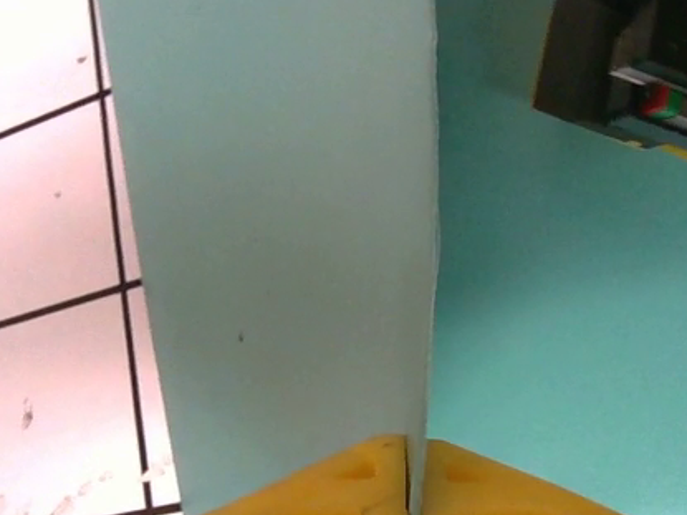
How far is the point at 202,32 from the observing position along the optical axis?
12.08 inches

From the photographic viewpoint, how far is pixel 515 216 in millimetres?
243

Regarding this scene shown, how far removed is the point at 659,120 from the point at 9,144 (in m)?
0.325

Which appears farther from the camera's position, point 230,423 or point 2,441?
point 2,441

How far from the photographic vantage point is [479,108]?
0.255 m

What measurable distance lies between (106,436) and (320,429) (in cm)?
11.1

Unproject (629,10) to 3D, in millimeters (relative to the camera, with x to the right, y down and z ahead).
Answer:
(67, -58, 146)

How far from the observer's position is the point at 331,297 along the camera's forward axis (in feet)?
0.840

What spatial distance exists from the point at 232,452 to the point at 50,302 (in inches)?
4.94

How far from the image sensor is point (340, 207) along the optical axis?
25.7 centimetres

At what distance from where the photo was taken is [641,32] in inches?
5.33

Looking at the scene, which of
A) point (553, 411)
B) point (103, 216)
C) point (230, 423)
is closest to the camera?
point (553, 411)

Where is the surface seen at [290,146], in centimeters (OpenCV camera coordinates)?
(-2.2, -4.6, 27.4)

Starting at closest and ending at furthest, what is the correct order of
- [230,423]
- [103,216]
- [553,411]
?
[553,411] → [230,423] → [103,216]

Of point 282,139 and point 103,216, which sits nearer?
point 282,139

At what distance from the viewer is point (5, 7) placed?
1.218 feet

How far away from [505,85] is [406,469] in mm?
203

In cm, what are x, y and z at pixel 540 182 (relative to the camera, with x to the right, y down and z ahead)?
(7.4, -2.8, 24.1)

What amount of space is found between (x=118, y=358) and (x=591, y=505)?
0.270 meters

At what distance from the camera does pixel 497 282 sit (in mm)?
243

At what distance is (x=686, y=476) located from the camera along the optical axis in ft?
0.694

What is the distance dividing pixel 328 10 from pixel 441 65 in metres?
0.051
